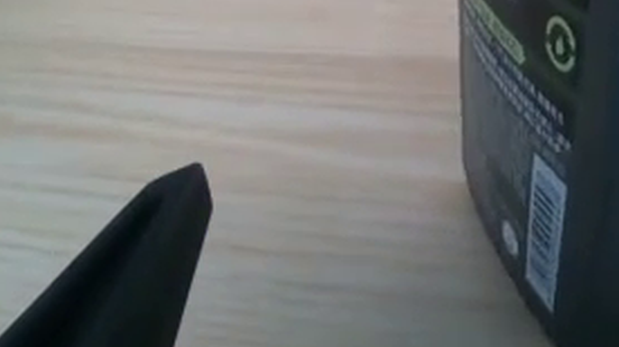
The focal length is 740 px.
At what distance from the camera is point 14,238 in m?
0.198

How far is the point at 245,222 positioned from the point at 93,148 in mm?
59

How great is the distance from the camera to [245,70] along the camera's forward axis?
0.811 ft

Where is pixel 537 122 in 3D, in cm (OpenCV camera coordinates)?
(3.8, -0.9, 11.8)

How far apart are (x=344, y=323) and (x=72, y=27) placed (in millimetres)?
177

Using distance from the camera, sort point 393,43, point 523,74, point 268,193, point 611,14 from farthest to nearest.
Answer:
1. point 393,43
2. point 268,193
3. point 523,74
4. point 611,14

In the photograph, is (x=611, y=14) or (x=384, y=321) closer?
(x=611, y=14)

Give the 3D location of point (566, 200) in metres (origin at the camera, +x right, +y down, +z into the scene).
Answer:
(0.042, 0.004, 0.116)

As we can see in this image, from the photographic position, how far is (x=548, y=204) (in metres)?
0.122

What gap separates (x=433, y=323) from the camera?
0.156 metres

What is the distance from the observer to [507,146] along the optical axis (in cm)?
13.2

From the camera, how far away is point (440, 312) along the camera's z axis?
158 millimetres

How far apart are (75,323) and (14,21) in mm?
228

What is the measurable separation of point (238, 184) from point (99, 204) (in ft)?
0.118

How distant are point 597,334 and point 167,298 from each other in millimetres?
80

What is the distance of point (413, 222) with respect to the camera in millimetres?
182

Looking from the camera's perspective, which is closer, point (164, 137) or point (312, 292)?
point (312, 292)

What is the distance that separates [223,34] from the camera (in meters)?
0.268

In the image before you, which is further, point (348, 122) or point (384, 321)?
point (348, 122)

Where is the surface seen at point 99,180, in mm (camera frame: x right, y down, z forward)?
(-55, 2, 211)

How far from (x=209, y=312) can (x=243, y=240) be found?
2.3 cm

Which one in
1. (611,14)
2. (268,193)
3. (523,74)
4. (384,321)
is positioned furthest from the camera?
(268,193)

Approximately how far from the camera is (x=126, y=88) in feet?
0.811
